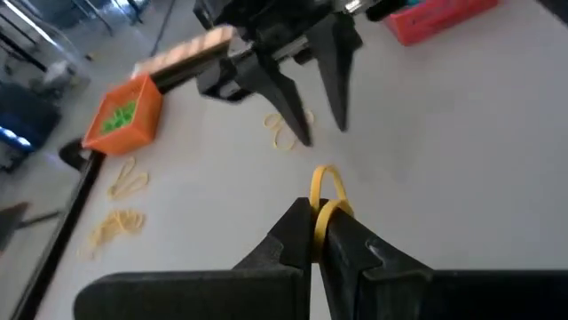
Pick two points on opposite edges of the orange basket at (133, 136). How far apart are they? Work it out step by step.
Actual span ≈ 15.8 cm
Edge pixels: (110, 154), (149, 76)
Span in pixels = √((149 − 110)² + (154 − 76)²) = 87 px
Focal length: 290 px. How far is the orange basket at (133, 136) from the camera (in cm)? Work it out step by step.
Distance from the camera = focal length × actual span ÷ span in pixels = 290 × 15.8 ÷ 87 = 52.7 cm
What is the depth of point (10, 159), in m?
2.818
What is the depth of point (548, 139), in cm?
25.4
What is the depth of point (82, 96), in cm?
310.3
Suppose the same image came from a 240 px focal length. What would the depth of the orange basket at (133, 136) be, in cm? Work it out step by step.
Distance from the camera = focal length × actual span ÷ span in pixels = 240 × 15.8 ÷ 87 = 43.6 cm
